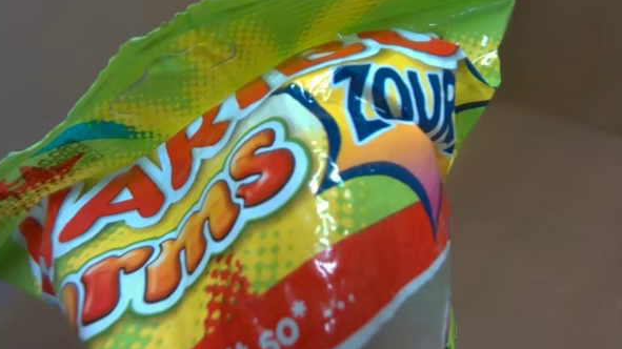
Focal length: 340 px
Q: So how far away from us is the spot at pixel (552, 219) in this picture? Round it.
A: About 40 cm from the camera.
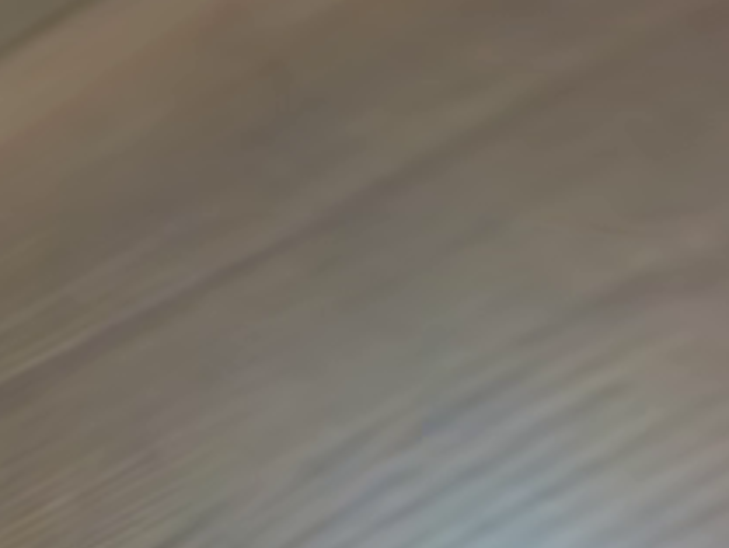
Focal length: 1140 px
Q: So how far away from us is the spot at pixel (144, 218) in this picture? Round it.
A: About 46 cm from the camera.
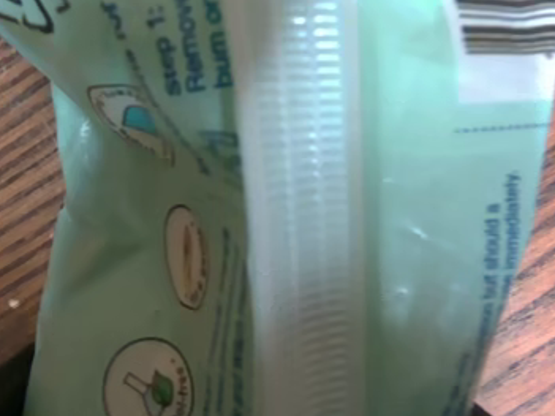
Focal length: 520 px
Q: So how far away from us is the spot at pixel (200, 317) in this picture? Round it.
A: About 7 cm from the camera.
